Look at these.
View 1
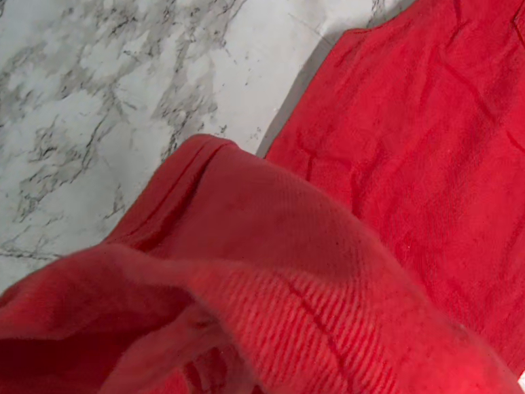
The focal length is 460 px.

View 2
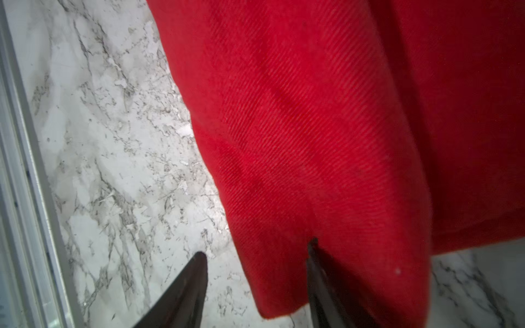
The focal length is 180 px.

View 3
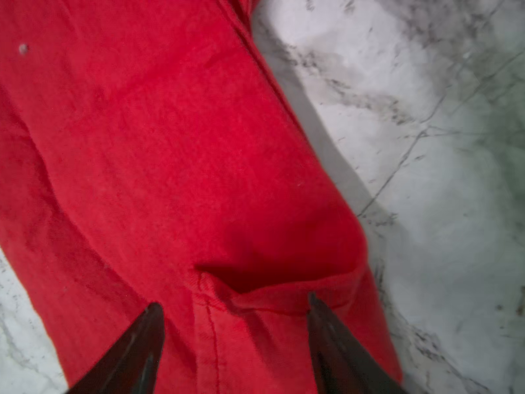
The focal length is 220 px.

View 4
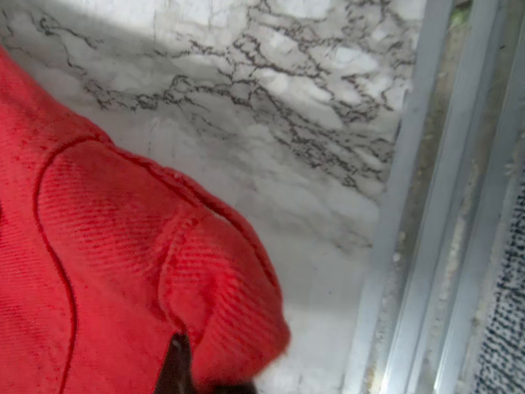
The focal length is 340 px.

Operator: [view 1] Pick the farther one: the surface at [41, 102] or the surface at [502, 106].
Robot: The surface at [41, 102]
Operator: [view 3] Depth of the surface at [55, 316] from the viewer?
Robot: 0.139m
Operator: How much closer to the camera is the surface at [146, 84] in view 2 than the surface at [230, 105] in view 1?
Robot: 0.216m
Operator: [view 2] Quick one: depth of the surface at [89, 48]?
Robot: 0.154m
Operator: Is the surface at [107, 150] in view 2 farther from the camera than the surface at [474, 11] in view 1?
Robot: No
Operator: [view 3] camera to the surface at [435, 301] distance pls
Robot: 0.163m
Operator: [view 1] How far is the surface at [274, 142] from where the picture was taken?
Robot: 0.347m
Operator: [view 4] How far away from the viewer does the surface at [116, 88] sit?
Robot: 0.141m
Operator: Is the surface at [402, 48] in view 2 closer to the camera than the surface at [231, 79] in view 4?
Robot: Yes
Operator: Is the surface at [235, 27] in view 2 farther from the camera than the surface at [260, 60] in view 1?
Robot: No
